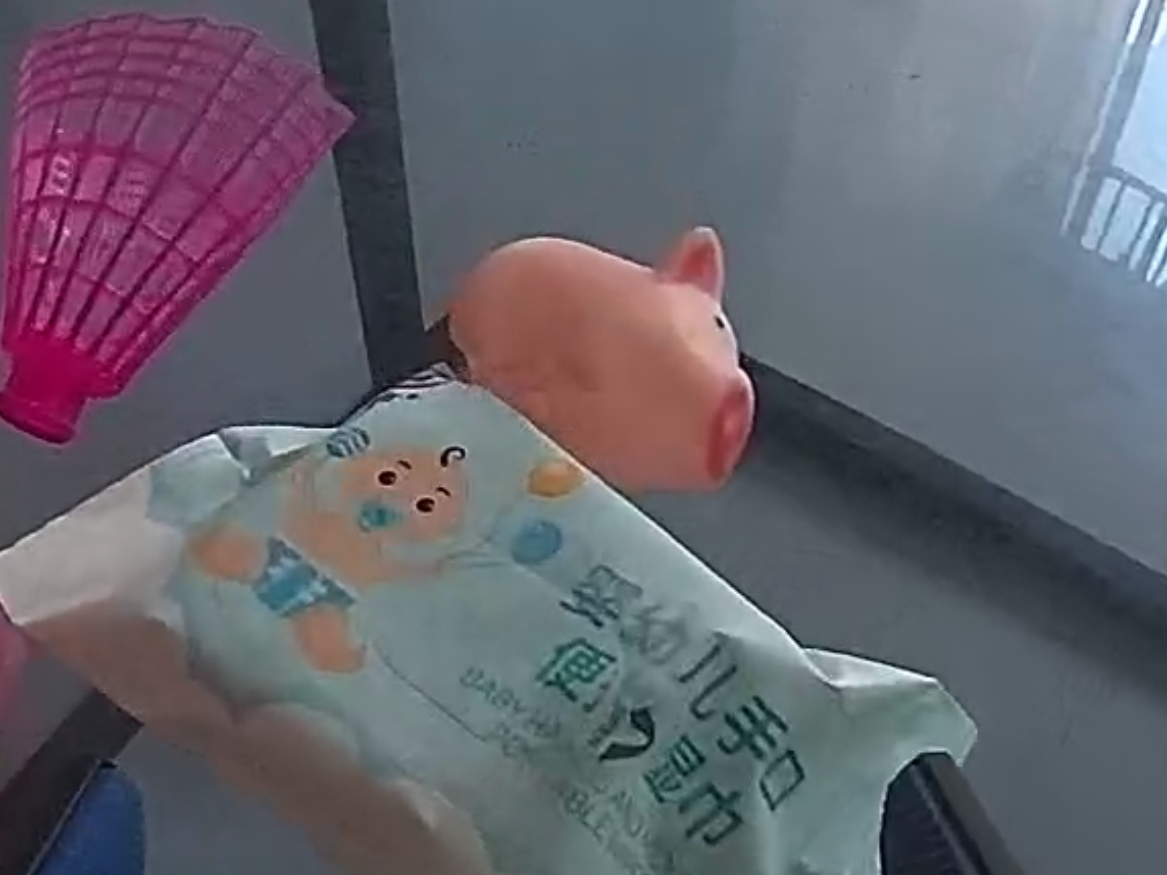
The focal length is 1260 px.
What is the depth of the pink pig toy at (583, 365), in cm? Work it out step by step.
True size ≈ 3.9 cm
Opposite edges: (459, 372), (740, 357)
Apparent size = √((740 - 459)² + (372 - 357)²) = 281 px
Distance = focal length × true size / apparent size = 1260 × 3.9 / 281 = 17.5 cm
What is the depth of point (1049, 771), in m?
0.17
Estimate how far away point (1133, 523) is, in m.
0.19
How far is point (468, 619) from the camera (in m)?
0.14
